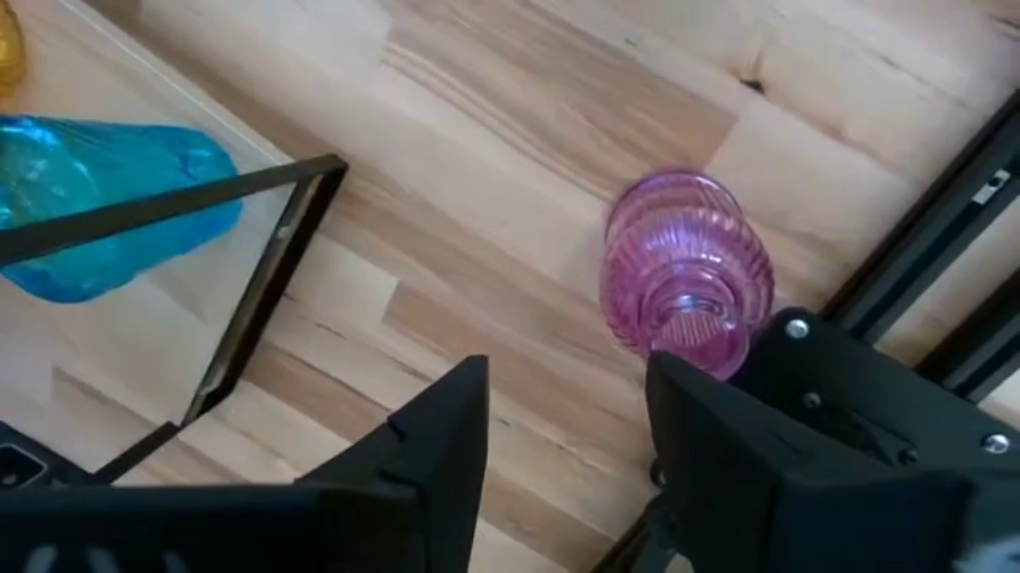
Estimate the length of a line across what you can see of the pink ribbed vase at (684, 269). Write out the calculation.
Actual size ≈ 5.9 cm
Opposite edges: (606, 246), (772, 295)
Size in the image = sqrt((772 - 606)^2 + (295 - 246)^2) = 173 px
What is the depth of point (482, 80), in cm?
25.8
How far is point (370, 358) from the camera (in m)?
0.332
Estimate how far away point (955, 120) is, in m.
0.221
